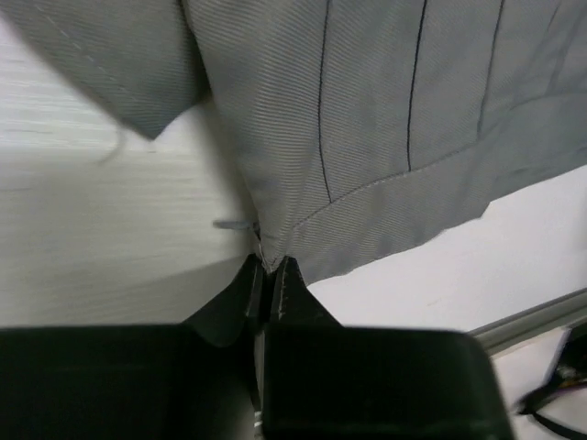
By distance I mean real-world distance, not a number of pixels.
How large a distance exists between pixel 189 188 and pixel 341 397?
4.16 inches

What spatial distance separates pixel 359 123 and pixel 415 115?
0.031m

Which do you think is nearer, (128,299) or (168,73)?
(168,73)

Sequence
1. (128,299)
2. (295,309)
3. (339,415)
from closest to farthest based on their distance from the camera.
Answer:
(339,415) < (295,309) < (128,299)

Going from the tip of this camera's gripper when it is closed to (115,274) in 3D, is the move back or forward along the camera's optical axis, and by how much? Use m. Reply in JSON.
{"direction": "back", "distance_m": 0.027}

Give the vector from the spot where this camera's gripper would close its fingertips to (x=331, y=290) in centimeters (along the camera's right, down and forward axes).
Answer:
(2.8, 1.6, 2.9)

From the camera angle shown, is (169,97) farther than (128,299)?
No

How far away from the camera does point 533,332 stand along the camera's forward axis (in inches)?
12.73

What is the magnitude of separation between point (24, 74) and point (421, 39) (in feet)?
0.452

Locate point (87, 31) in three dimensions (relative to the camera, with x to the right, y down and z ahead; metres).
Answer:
(-0.051, -0.049, 0.091)

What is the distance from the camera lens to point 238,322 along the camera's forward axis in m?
0.081

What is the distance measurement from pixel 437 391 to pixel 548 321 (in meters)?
0.393

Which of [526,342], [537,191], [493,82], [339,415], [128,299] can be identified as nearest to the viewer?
[339,415]

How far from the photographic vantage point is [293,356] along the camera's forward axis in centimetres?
3.3

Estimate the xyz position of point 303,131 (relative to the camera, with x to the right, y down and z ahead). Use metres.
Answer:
(0.006, -0.034, 0.132)

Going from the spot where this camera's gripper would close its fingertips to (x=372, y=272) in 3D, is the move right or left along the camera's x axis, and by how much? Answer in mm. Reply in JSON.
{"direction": "right", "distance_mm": 51}

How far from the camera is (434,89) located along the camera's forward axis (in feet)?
0.518

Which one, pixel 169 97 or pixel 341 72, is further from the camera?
pixel 341 72

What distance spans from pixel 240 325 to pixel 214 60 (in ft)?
0.247

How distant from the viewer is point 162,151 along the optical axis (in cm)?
11.6

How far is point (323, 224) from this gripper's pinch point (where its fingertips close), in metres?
0.027

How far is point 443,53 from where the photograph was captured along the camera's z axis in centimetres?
15.2

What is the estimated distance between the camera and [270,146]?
4.88 inches

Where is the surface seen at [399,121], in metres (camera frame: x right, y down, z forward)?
(0.049, -0.044, 0.156)

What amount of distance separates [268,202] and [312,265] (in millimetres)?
42

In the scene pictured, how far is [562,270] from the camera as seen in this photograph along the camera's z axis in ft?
1.034

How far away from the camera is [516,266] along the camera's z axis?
268 millimetres
